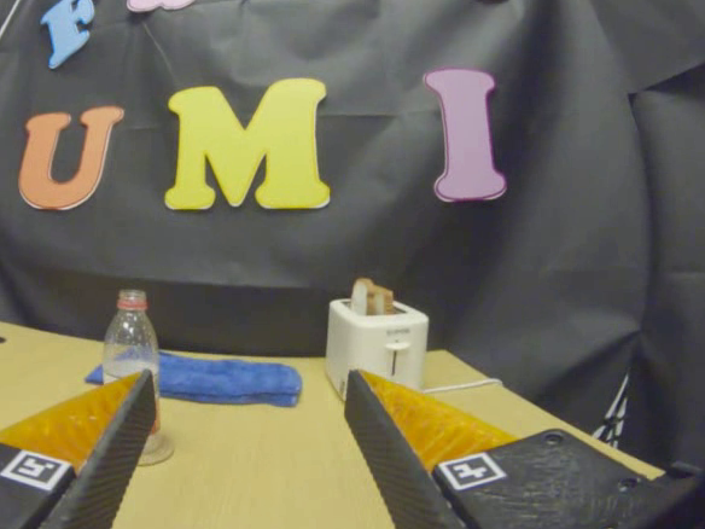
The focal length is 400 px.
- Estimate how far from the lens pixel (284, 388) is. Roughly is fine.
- Roughly 0.61 metres.
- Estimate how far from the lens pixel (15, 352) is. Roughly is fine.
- Roughly 0.58 metres.
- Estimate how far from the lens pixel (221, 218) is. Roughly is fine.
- Roughly 0.77 metres.
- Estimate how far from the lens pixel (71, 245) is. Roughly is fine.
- Roughly 0.77 metres.
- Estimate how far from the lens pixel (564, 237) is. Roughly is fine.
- Roughly 0.78 metres.
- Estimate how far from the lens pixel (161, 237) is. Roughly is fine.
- Roughly 0.77 metres.
